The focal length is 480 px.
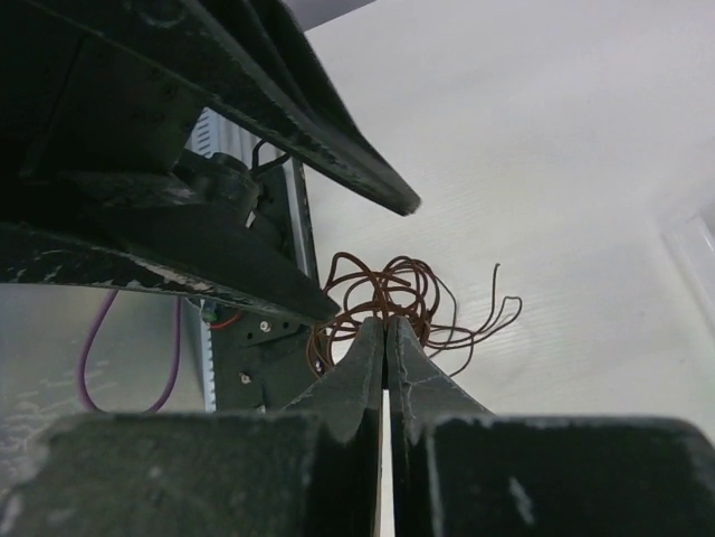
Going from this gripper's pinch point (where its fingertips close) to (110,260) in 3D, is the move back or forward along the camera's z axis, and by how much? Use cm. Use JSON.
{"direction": "back", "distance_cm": 2.4}

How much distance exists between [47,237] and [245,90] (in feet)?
0.188

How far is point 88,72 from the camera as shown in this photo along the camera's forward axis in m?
0.127

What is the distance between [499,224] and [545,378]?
0.141 meters

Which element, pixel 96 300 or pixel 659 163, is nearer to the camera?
pixel 659 163

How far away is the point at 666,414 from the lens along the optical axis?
33.8 centimetres

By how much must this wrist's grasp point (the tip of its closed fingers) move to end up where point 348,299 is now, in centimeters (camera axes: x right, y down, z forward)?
(-1.7, 1.2, 31.2)

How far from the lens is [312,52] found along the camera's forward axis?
150 mm

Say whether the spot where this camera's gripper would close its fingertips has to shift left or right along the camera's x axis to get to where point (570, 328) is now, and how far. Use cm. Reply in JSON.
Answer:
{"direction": "right", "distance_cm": 16.5}

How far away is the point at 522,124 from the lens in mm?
453

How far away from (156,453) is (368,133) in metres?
0.508

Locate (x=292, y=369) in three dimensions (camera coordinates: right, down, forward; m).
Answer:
(-0.061, 0.095, 0.460)

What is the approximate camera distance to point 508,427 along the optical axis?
0.033m

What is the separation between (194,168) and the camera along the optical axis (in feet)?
1.247

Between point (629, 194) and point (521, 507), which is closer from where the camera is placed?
point (521, 507)

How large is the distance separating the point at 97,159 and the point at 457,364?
329mm

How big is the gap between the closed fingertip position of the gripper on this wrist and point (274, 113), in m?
0.070

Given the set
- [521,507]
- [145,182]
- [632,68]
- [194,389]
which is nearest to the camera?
[521,507]

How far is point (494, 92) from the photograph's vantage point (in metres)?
0.475

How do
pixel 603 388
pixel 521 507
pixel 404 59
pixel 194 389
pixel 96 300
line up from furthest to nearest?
pixel 96 300, pixel 404 59, pixel 194 389, pixel 603 388, pixel 521 507

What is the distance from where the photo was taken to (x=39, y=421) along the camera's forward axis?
558 millimetres

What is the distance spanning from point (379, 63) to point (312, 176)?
0.150m

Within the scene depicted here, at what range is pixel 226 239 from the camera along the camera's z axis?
0.153 m

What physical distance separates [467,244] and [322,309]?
308mm

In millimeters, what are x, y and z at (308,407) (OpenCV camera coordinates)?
(-8, 22, 77)

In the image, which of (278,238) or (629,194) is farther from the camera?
(278,238)

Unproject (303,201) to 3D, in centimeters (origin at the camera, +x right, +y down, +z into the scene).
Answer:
(-5.6, -7.0, 51.6)
